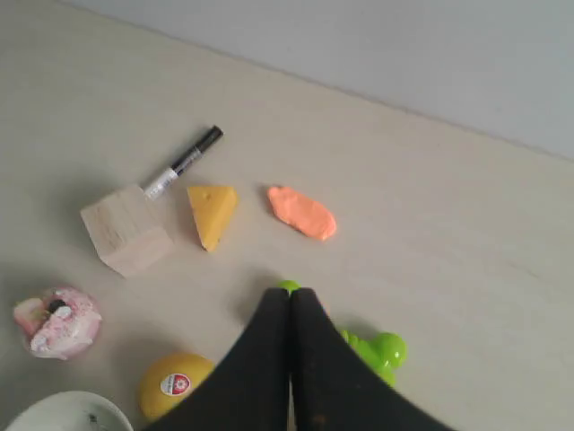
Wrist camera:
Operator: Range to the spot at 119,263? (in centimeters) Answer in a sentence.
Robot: Relative to the camera, the spot at 119,263 sits at a depth of 44.8 centimeters.
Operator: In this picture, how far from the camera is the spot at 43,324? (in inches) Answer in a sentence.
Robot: In this image, the depth of the spot at 43,324 is roughly 16.4 inches.
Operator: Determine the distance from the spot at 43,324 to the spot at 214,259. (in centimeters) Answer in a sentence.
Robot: The distance of the spot at 43,324 from the spot at 214,259 is about 17.0 centimeters.
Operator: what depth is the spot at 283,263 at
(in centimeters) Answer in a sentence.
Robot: The spot at 283,263 is at a depth of 46.7 centimeters.
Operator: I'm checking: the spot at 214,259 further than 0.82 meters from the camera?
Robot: No.
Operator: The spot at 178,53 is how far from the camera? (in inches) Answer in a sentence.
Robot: The spot at 178,53 appears at a camera distance of 25.1 inches.
